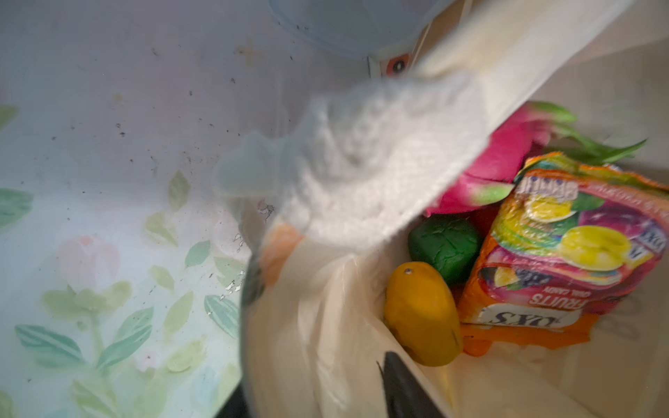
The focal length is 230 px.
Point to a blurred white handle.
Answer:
[380,163]

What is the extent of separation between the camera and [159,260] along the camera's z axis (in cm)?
20.5

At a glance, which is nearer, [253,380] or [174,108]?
[253,380]

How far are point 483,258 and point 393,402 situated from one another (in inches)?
6.17

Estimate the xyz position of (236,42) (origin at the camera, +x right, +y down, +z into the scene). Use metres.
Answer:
(-0.083, -0.157, 0.215)

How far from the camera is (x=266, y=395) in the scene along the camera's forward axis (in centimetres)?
6.8

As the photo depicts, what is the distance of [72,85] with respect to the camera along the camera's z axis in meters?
0.179

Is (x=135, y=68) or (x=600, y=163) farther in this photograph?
(x=135, y=68)

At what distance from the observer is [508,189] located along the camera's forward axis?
165 mm

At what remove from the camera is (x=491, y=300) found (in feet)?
0.628

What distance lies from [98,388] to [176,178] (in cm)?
17.5

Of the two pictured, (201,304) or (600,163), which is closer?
(600,163)

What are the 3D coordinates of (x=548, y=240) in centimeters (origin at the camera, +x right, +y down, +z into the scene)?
(15.2, 0.9, 16.1)

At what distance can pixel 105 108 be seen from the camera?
186mm

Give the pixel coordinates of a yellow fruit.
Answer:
(421, 315)

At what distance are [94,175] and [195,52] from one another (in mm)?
126

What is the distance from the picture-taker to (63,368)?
186 mm

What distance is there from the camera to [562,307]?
181 mm

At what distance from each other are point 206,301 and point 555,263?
28.1 centimetres
